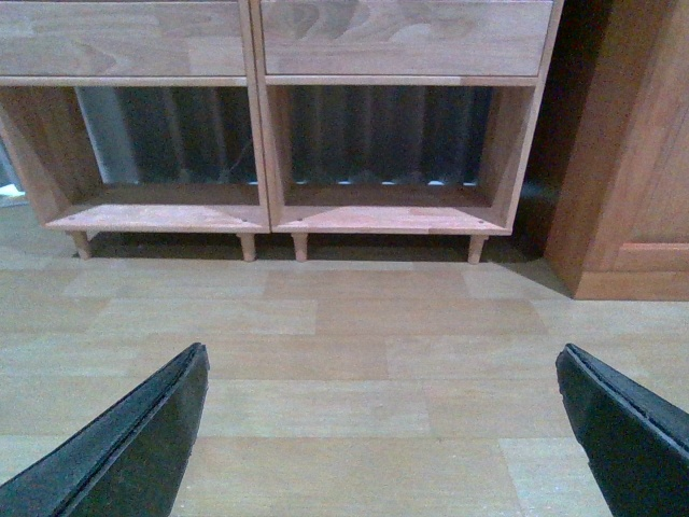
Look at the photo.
Along the camera's viewing axis, the brown wooden cabinet at [634, 162] is 83.8 centimeters out.
Of the surface at [339, 474] and the surface at [520, 267], the one sitting further away is the surface at [520, 267].
Of the surface at [348, 453] and the surface at [610, 428], the one nearer the lens is the surface at [610, 428].
